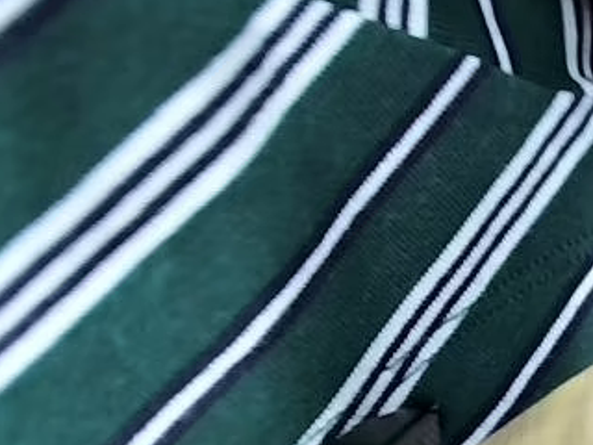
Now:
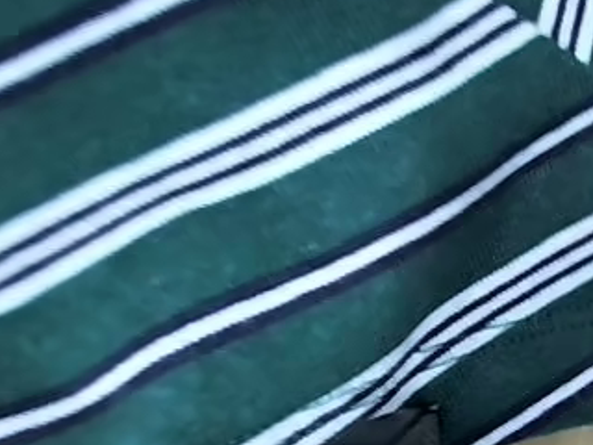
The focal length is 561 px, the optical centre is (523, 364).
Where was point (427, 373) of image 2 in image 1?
moved
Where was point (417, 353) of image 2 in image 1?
moved
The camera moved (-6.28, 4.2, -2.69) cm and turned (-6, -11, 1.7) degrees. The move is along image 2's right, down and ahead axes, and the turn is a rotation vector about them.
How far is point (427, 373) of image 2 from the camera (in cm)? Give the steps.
In image 1: it moved, so can't triangulate
Depth by eye: about 9.9 cm
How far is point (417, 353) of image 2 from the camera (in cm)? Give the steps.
In image 1: it moved, so can't triangulate
Depth by eye: about 9.5 cm
